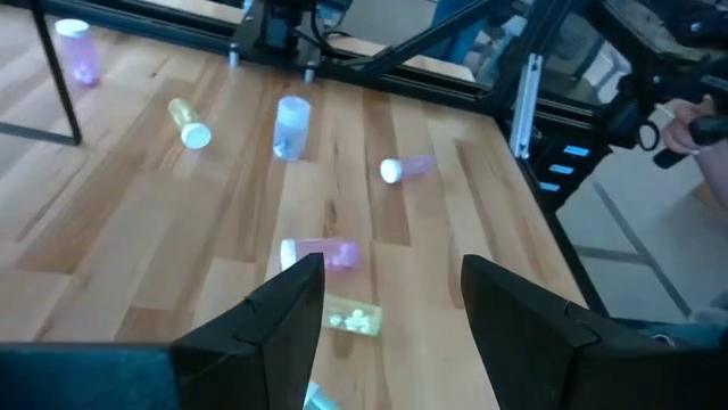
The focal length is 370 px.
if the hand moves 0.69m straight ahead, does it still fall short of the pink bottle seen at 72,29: No.
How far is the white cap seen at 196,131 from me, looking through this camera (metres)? 0.366m.
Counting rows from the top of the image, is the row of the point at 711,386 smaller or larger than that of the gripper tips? Larger.
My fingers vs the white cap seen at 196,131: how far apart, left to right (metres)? Left 0.181m.
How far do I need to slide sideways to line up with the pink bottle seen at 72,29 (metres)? Left 0.308m.
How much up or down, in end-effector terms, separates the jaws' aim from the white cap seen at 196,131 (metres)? Up 0.002m.
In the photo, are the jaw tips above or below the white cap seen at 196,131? Below.
